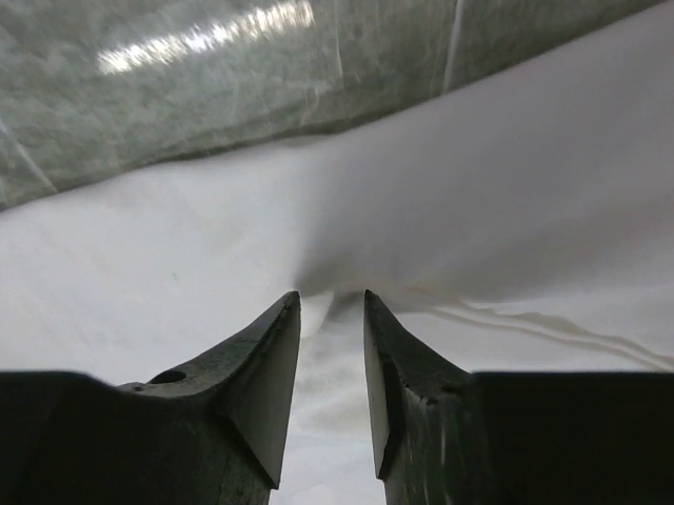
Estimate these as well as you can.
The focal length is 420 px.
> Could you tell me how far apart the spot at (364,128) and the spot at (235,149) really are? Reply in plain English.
Approximately 44 mm.
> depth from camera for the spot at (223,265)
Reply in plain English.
Its depth is about 165 mm.
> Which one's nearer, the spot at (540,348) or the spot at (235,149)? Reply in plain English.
The spot at (235,149) sits closer.
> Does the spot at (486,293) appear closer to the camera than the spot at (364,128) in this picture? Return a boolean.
false
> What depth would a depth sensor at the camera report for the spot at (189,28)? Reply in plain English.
That's 119 mm.
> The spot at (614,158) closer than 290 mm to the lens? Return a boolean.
true
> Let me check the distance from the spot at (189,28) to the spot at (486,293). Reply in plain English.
~132 mm
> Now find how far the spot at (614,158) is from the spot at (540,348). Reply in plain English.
Somewhere around 79 mm.
